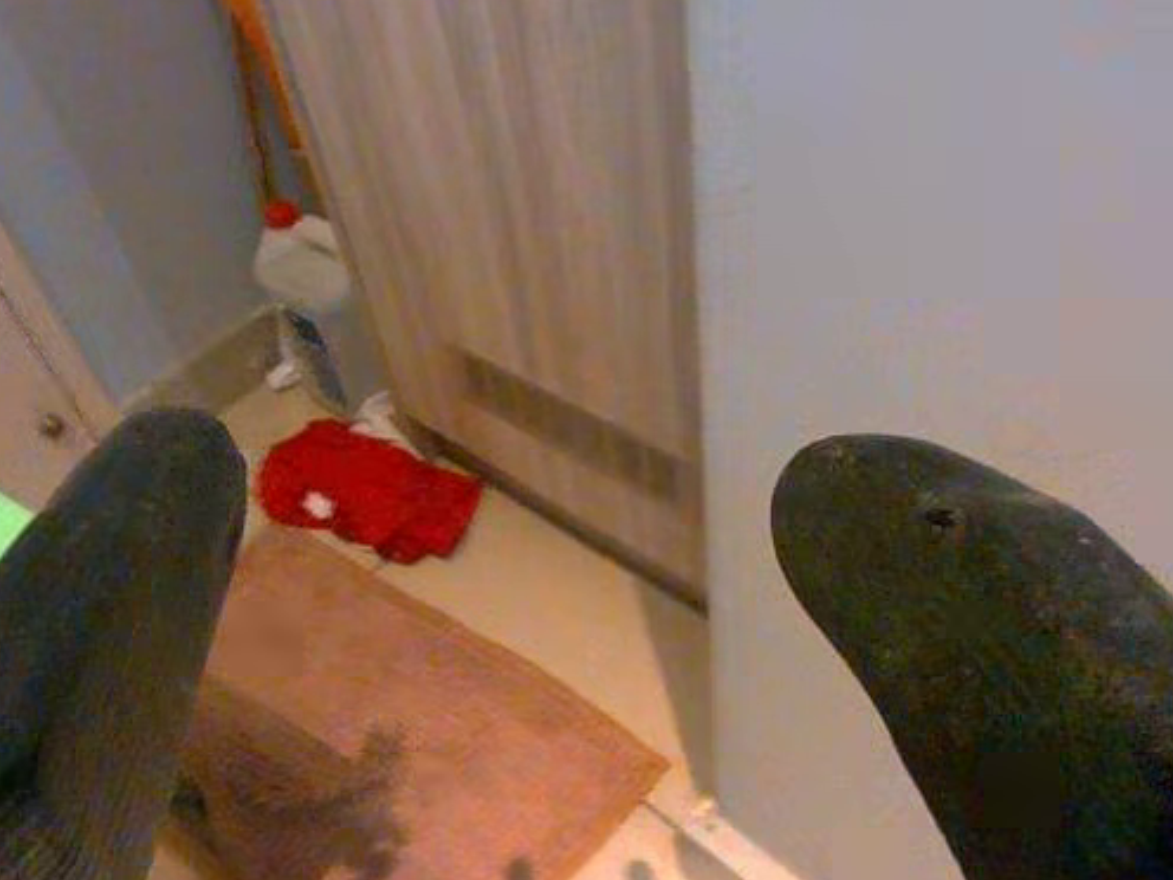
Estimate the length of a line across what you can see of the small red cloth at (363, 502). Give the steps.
Physical size ≈ 12.1 cm
Edges: (350, 541), (384, 442)
Size in the image = √((384 − 350)² + (541 − 442)²) = 105 px
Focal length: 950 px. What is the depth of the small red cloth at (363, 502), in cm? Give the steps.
Depth = focal length × physical size / size in the image = 950 × 12.1 / 105 = 109.5 cm
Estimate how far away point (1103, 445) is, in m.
0.275
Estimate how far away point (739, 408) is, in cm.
39.7
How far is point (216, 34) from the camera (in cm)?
105.4
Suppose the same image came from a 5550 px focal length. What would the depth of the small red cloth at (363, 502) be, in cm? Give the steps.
Depth = focal length × physical size / size in the image = 5550 × 12.1 / 105 = 639.6 cm
